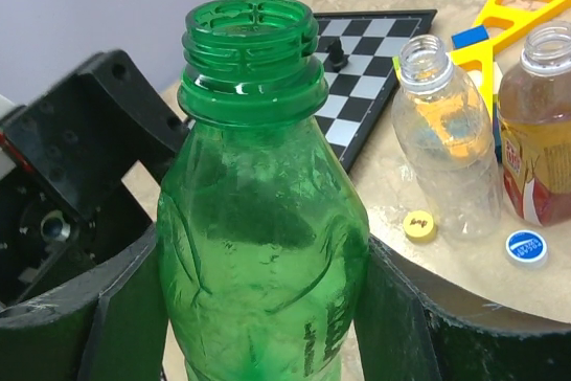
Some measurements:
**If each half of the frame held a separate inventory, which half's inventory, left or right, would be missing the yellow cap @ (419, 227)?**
left

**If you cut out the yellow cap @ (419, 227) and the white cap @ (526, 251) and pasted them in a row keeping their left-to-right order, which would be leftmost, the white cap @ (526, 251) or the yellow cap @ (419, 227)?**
the yellow cap

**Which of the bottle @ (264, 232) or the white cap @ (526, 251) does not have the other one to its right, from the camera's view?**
the white cap

